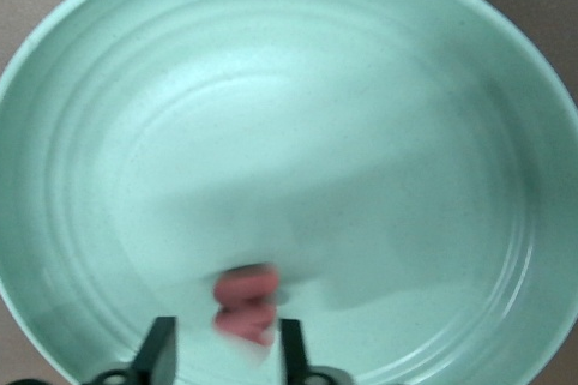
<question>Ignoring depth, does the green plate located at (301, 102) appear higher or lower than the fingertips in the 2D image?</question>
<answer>higher</answer>
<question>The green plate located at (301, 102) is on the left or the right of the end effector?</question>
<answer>right</answer>
